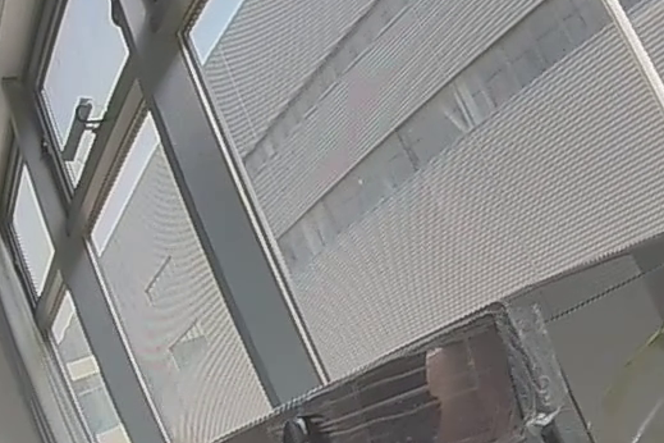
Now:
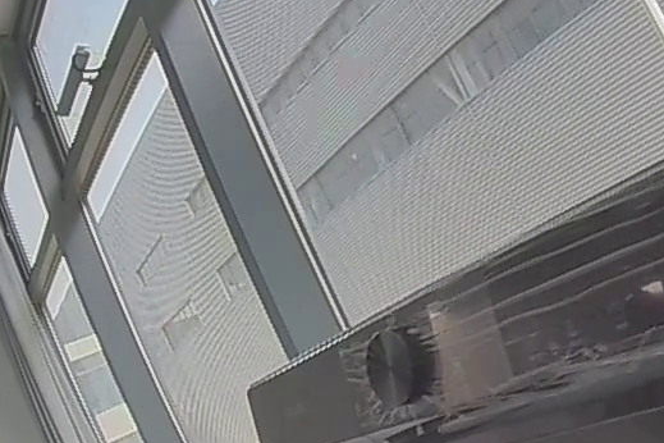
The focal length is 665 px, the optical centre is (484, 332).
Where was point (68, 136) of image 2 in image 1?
[73, 176]
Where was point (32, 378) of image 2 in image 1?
[37, 400]
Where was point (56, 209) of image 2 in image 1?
[61, 244]
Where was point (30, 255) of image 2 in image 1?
[36, 284]
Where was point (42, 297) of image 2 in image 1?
[48, 323]
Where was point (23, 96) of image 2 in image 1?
[31, 137]
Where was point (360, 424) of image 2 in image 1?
out of view
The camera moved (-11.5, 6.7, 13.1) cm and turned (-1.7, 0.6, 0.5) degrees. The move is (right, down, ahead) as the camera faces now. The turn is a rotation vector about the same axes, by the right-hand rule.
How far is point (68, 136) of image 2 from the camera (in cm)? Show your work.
Same point in image 1: (73, 176)
Lens distortion: too large to triangulate
Depth ≈ 246.2 cm
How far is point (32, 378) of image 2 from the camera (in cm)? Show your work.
Same point in image 1: (37, 400)
Lens distortion: too large to triangulate
Depth ≈ 336.3 cm
